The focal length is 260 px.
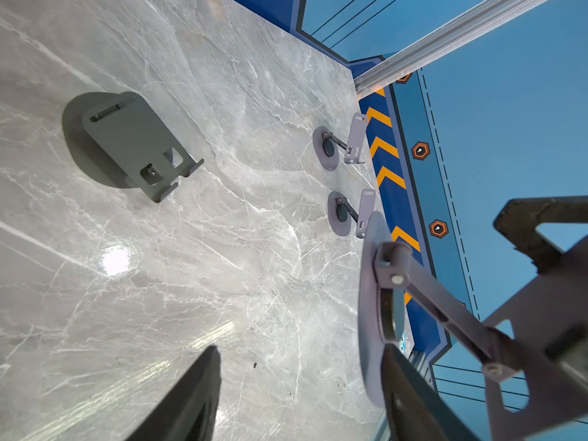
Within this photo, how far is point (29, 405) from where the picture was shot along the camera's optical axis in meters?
0.172

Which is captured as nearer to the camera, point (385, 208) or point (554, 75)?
point (554, 75)

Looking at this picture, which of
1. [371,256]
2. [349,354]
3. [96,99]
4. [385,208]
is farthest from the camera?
[385,208]

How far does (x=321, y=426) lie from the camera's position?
0.359 metres

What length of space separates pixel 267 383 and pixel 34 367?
210 millimetres

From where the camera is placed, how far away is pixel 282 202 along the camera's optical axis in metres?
0.377

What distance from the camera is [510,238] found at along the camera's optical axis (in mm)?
120

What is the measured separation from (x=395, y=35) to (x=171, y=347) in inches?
26.62

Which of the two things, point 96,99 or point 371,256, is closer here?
point 371,256

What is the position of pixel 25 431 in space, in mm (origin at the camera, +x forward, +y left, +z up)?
(169, 168, -124)

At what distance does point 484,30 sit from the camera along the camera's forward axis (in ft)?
1.727

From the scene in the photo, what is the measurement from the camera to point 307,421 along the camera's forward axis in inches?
13.43

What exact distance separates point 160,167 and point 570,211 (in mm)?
276

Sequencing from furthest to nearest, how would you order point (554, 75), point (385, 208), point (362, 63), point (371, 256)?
point (385, 208) > point (362, 63) > point (554, 75) > point (371, 256)

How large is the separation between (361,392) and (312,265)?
232 mm

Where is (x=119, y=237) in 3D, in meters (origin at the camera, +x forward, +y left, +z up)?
(0.222, 0.147, -0.013)

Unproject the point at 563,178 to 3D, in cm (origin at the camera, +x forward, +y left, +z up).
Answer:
(48.9, -53.7, 7.9)

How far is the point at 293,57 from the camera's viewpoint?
468 mm

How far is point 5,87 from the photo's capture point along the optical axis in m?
0.187

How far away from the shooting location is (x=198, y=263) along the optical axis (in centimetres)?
26.9

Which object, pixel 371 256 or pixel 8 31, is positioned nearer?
pixel 371 256

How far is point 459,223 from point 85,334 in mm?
702

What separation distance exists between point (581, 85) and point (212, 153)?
67.5cm
